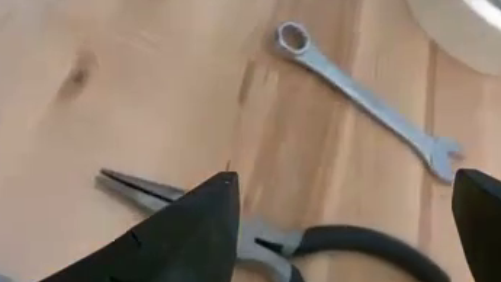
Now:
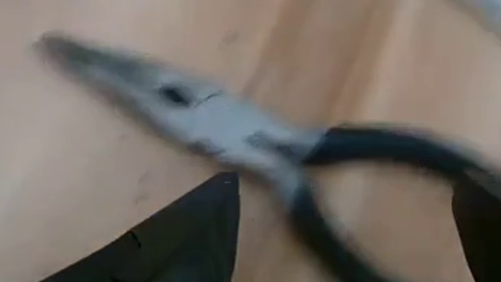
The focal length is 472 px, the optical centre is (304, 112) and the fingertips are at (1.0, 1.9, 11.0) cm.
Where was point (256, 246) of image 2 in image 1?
out of view
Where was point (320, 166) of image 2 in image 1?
[299, 257]
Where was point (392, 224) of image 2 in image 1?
out of view
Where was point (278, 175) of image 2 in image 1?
[274, 265]
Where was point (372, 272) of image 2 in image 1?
out of view
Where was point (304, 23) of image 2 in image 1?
[279, 150]
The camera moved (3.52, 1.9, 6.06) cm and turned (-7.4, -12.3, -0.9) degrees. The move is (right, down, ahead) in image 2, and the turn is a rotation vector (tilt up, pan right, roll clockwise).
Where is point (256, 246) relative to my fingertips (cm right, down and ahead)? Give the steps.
Same point in image 1: out of view, so can't triangulate
Depth ≈ 13.0 cm
Right of the camera = (x - centre x) × depth / focal length = (256 - 304) × 13.0 / 472 = -1.3 cm
Down from the camera = (y - centre y) × depth / focal length = (246 - 112) × 13.0 / 472 = 3.7 cm
Offset = (right, down, depth) - fingertips = (-1.3, 3.7, 13.0) - (1.0, 1.9, 11.0) = (-2.3, 1.8, 2.0) cm
Between the fingers? no
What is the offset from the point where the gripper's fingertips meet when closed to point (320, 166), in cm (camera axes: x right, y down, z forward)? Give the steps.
Same point in image 1: (299, 257)
Lens distortion: small
Without the rotation = (299, 257) rotated by (7.4, 12.3, 0.9) degrees = (399, 195)
Disparity in x = 399 - 320 = 79 px
Pixels from centre = 399 - 304 = 95 px
Depth = (focal length × move right - pixels from centre × move ahead) / disparity = (472 × 3.52 - 95 × 6.06) / 79 = (1661.44 - 575.7) / 79 = 1085.74 / 79 = 13.7 cm
Right of the camera = (x - centre x) × depth / focal length = (320 - 304) × 13.7 / 472 = 0.5 cm
Down from the camera = (y - centre y) × depth / focal length = (166 - 112) × 13.7 / 472 = 1.6 cm
Offset = (right, down, depth) - fingertips = (0.5, 1.6, 13.7) - (1.0, 1.9, 11.0) = (-0.5, -0.3, 2.7) cm
Between the fingers? no
